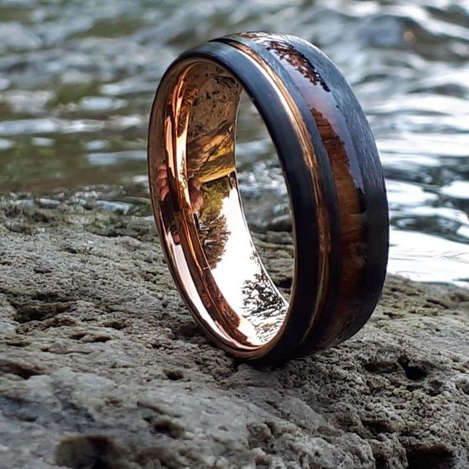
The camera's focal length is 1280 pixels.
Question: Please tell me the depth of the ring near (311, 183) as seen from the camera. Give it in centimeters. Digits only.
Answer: 8.1

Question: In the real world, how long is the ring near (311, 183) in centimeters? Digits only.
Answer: 2.2

